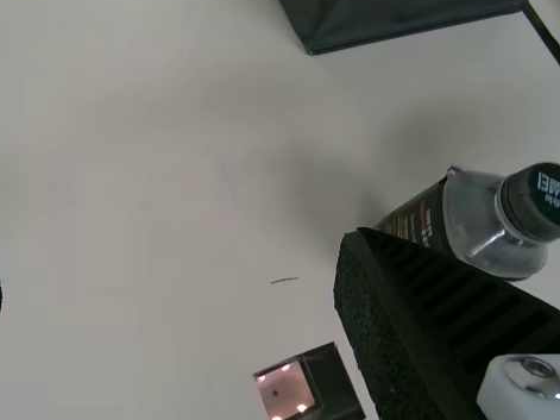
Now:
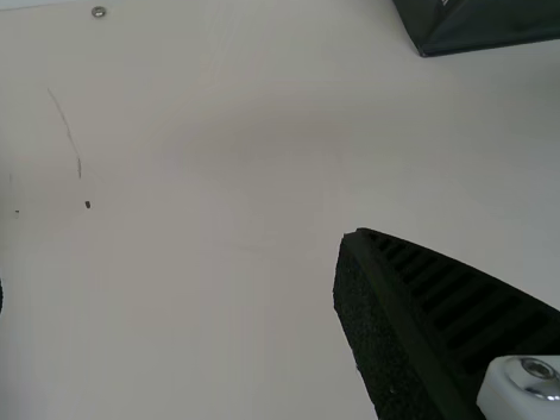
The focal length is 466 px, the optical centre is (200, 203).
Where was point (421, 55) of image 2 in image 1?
[308, 53]
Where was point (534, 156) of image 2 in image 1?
[426, 154]
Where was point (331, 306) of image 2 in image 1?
[227, 347]
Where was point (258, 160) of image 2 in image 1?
[137, 187]
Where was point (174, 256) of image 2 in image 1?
[44, 314]
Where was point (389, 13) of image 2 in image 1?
[273, 7]
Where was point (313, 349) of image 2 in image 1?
[210, 400]
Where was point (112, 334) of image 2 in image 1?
out of view
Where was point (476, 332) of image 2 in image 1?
on the gripper
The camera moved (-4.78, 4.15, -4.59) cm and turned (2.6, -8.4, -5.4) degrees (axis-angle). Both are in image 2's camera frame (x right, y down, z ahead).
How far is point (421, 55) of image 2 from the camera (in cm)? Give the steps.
Match in image 1: (308, 53)
Lens distortion: small
Corrected for the turn = (308, 53) rotated by (-2.6, 8.4, 5.4) degrees = (394, 84)
Parallax in y = 84 − 55 = 29 px
Pixels from centre = 84 − 203 = -119 px
Depth = (focal length × move down − pixels from centre × move ahead) / parallax = (466 × 4.15 − (-119) × (-4.59)) / 29 = (1933.9 − 546.21) / 29 = 1387.69 / 29 = 47.9 cm
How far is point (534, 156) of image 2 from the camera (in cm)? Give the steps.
Match in image 1: (426, 154)
Lens distortion: small
Corrected for the turn = (426, 154) rotated by (-2.6, 8.4, 5.4) degrees = (520, 199)
Parallax in y = 199 − 156 = 43 px
Pixels from centre = 199 − 203 = -4 px
Depth = (focal length × move down − pixels from centre × move ahead) / parallax = (466 × 4.15 − (-4) × (-4.59)) / 43 = (1933.9 − 18.36) / 43 = 1915.54 / 43 = 44.5 cm
